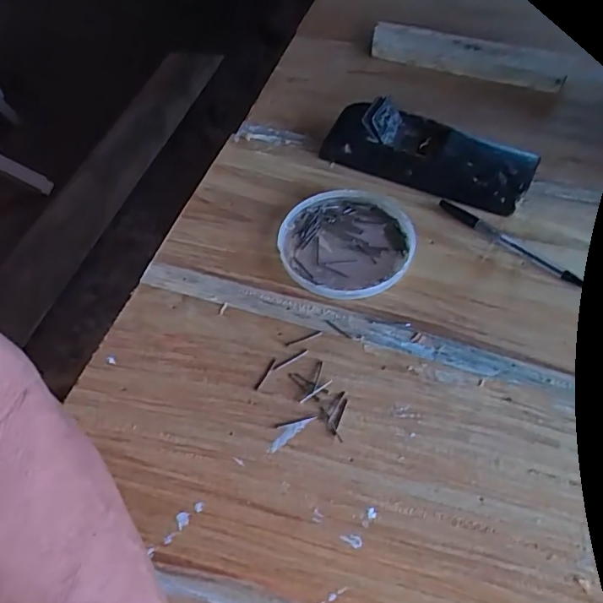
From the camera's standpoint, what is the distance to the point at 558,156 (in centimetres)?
56.9

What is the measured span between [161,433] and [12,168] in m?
1.480

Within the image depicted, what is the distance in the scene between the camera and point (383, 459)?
393 mm

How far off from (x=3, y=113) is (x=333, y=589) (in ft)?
6.134

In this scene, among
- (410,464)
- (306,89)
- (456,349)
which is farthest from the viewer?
(306,89)

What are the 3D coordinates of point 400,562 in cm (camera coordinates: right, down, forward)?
(6.4, 16.9, 35.5)

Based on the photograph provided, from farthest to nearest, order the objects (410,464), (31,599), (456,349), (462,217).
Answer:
1. (462,217)
2. (456,349)
3. (410,464)
4. (31,599)

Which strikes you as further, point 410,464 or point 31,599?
point 410,464

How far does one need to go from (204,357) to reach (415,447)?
0.180 metres

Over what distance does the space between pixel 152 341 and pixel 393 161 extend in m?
0.288

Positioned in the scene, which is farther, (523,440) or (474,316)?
(474,316)

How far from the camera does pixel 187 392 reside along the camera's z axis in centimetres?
43.1

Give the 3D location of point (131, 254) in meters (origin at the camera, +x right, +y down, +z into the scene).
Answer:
(-0.487, -0.134, 1.568)

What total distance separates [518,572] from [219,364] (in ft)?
0.842

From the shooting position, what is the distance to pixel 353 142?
54.7 centimetres

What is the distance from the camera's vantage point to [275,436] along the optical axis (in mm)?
408

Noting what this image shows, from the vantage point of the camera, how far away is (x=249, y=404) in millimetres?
424

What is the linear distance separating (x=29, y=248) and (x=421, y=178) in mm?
1381

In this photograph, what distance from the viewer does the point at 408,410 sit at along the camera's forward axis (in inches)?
16.28

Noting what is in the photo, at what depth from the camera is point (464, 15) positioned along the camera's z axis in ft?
2.326

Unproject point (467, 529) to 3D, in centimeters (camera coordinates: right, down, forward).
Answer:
(11.0, 15.2, 36.4)

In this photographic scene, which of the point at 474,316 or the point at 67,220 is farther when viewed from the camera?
the point at 67,220

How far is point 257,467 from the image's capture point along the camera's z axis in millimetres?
395
